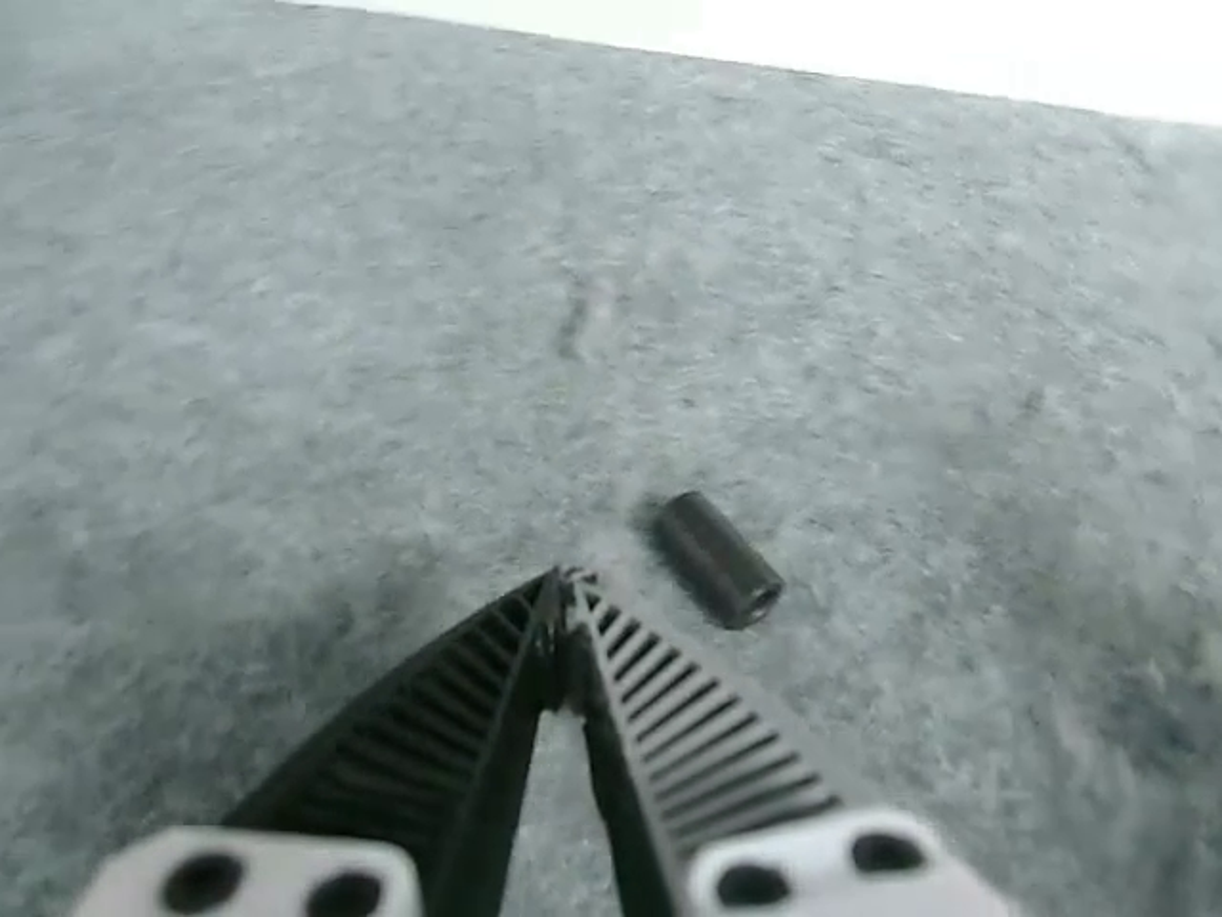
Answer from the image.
From this vantage point, how far off is the sleeve? Reply in plain English. -> It's about 211 millimeters away.
Is the sleeve's width under 8 millimeters? -> Nope.
How long is the sleeve in actual size? Reply in plain English. -> Roughly 36 millimeters at its longest.
